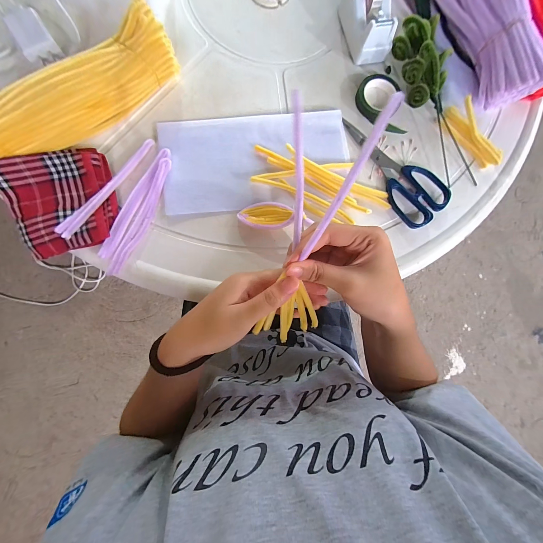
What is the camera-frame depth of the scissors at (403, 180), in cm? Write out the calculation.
Edges: (342, 118), (433, 215)
True size across the line of sight ≈ 17.6 cm
Size in the image = sqrt((433 - 342)^2 + (215 - 118)^2) = 133 px
Focal length ≈ 230 px
Depth = focal length * true size / size in the image = 230 * 17.6 / 133 = 30.4 cm
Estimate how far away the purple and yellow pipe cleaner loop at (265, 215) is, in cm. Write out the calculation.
Edges: (237, 215), (293, 215)
True size across the line of sight ≈ 6.9 cm
Size in the image = 293 - 237 = 56 px
Depth = focal length * true size / size in the image = 230 * 6.9 / 56 = 28.3 cm
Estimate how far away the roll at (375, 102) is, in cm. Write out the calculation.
Edges: (387, 75), (387, 131)
True size across the line of sight ≈ 7.6 cm
Size in the image = 131 - 75 = 56 px
Depth = focal length * true size / size in the image = 230 * 7.6 / 56 = 31.2 cm
